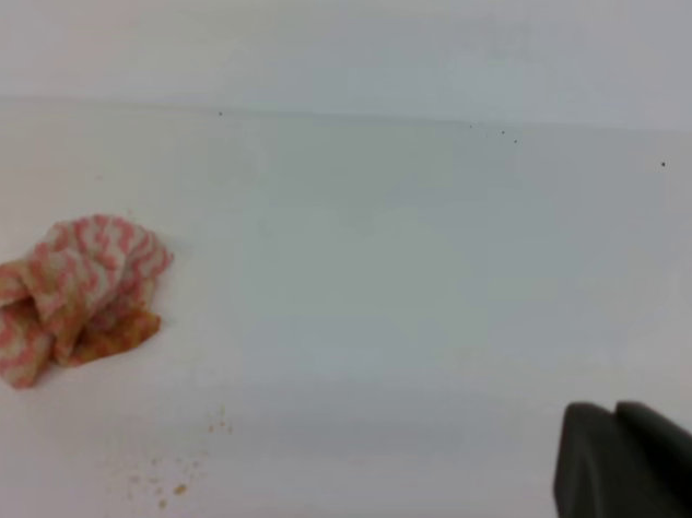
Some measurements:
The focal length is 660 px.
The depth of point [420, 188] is 20.2 in.
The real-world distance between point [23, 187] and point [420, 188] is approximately 11.2 in.
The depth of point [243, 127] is 22.4 in.
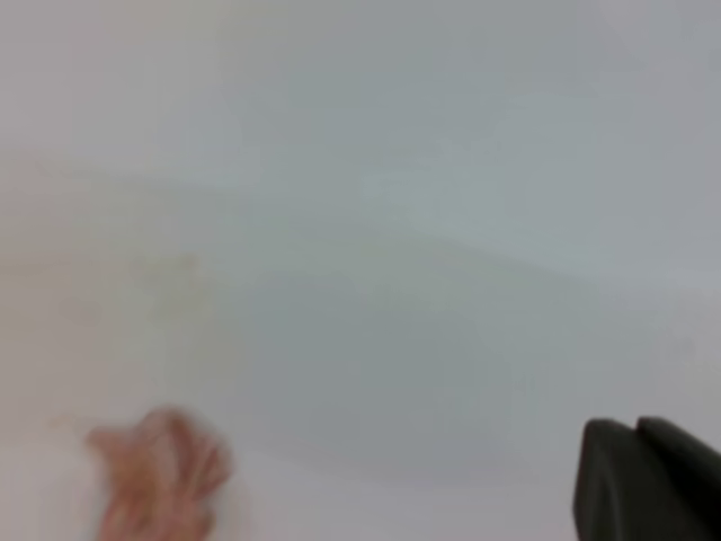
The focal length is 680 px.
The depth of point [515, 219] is 25.6 in.
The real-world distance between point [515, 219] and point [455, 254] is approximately 2.7 in.
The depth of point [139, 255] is 24.0 in.
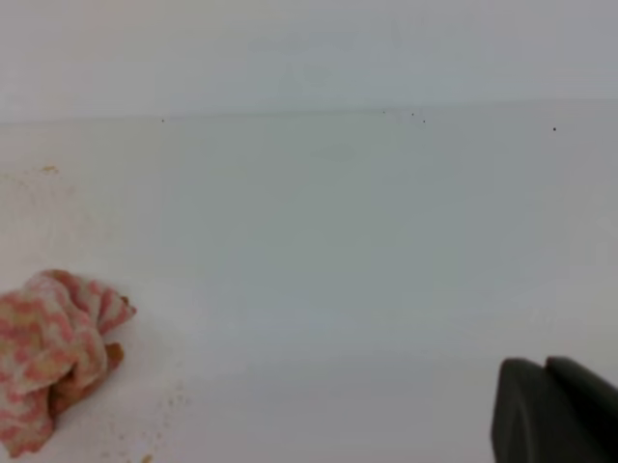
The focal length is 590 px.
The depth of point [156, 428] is 11.9 in.
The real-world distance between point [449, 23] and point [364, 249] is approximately 11.0 in.
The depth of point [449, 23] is 22.5 in.
